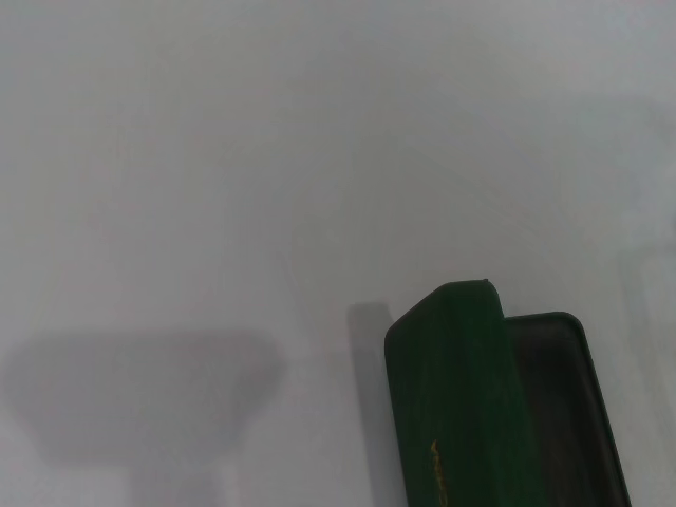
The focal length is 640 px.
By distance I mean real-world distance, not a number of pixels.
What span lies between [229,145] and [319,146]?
0.210 feet

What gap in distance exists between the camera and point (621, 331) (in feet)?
1.476

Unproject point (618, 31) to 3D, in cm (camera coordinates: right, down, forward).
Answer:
(23.5, -18.4, 53.1)

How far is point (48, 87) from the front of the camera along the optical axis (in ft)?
1.510

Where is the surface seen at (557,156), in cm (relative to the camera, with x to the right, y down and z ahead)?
(17.0, -7.5, 48.6)

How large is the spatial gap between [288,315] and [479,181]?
17.3cm

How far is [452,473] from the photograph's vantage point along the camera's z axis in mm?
326

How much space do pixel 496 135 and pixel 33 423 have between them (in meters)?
0.370

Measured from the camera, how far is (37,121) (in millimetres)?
451

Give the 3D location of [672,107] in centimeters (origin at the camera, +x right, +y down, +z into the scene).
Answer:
(26.9, -11.8, 51.1)

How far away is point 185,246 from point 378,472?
19.1cm

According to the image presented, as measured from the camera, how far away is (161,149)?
451 mm

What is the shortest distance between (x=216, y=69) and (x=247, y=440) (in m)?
0.266

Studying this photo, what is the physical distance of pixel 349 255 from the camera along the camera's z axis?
1.443 ft

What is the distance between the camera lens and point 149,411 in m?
0.392

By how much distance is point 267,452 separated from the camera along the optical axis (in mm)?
392

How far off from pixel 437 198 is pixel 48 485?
0.310 meters

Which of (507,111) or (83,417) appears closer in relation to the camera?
(83,417)

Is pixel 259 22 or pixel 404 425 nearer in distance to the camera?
pixel 404 425

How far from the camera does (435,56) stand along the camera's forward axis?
50.4 cm

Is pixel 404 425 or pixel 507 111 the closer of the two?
pixel 404 425
